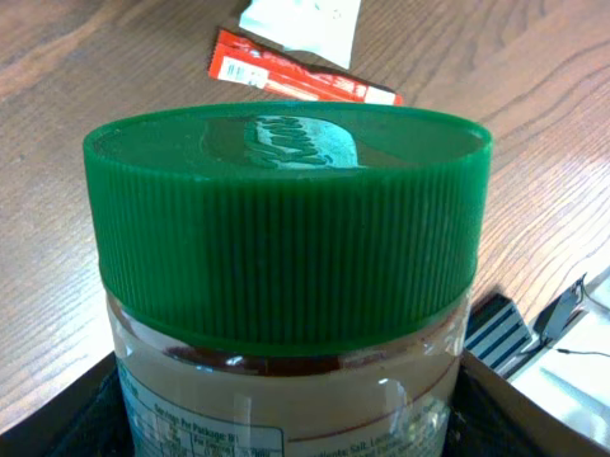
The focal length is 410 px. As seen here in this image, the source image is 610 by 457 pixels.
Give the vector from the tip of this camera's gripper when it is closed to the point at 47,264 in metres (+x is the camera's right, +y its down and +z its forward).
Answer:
(-0.181, -0.008, 0.192)

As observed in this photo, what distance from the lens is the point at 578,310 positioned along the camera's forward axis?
498 millimetres

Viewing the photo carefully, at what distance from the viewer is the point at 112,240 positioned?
61 millimetres

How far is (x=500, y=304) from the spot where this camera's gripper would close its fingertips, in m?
0.388

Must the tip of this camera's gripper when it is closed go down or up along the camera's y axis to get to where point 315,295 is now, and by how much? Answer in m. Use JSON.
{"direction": "up", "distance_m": 0.026}

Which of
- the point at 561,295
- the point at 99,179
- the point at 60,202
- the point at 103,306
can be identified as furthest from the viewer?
the point at 561,295

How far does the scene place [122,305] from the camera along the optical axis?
63mm

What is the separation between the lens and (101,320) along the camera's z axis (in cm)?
30.8

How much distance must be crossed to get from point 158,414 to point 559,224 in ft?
1.559

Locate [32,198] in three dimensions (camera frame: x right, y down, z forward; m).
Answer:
(-0.190, -0.021, 0.274)

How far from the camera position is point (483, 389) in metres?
0.073

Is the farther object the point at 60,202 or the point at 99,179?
the point at 60,202

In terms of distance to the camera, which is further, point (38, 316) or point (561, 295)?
point (561, 295)

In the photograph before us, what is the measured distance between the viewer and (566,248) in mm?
452

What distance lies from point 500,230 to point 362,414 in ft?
1.313

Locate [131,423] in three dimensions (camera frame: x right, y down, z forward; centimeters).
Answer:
(-3.2, 3.5, 7.3)

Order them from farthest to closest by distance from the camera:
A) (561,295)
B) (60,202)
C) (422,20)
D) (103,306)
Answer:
(561,295), (422,20), (103,306), (60,202)

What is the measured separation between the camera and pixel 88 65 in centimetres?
26.9

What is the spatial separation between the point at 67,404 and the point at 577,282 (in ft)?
1.735

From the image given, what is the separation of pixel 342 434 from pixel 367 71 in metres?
0.320

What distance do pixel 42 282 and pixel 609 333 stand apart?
624mm

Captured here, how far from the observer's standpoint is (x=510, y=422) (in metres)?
0.065

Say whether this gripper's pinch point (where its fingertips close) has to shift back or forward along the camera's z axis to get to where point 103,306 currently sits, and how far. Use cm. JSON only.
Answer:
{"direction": "forward", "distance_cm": 21.1}

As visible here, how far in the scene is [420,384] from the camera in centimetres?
6.7

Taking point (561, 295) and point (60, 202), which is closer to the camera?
point (60, 202)

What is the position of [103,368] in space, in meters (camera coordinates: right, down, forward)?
(-0.040, 0.028, 0.079)

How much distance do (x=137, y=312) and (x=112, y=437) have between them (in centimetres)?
3.3
